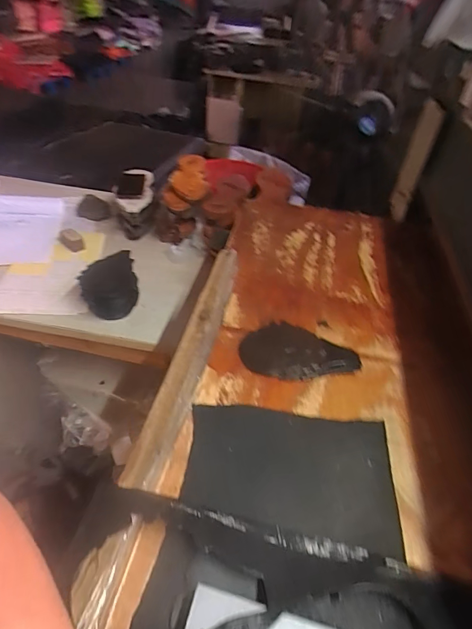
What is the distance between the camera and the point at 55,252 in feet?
3.479

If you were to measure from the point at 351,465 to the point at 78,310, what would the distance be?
674 mm

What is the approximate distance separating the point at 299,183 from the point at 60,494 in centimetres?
178.3

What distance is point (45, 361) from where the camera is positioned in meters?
1.350

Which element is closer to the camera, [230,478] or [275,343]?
[230,478]

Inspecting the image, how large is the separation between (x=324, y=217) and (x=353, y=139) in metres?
0.615

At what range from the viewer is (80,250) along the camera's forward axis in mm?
1059

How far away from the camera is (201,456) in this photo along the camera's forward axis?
44.4 cm

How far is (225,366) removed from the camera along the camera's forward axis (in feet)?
1.792

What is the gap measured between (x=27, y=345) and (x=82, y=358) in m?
0.190

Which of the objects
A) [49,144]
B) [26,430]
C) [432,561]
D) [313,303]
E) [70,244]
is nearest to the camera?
[432,561]

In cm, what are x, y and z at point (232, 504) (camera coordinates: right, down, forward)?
(-0.4, 19.3, 39.9)

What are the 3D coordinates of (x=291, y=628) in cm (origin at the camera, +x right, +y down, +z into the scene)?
(4.3, 24.4, 30.4)

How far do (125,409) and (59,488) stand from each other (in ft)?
1.058

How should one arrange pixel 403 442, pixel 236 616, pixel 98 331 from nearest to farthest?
1. pixel 236 616
2. pixel 403 442
3. pixel 98 331

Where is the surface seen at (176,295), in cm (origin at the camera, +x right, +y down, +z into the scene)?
(-14.6, -4.6, 96.5)

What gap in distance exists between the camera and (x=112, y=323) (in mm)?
857

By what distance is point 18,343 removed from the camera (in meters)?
1.335

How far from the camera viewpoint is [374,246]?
0.830 m

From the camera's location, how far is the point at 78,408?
123.8 cm

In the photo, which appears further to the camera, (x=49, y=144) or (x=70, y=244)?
(x=49, y=144)

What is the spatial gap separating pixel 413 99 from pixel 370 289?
2.793 ft

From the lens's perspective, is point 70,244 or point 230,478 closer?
point 230,478
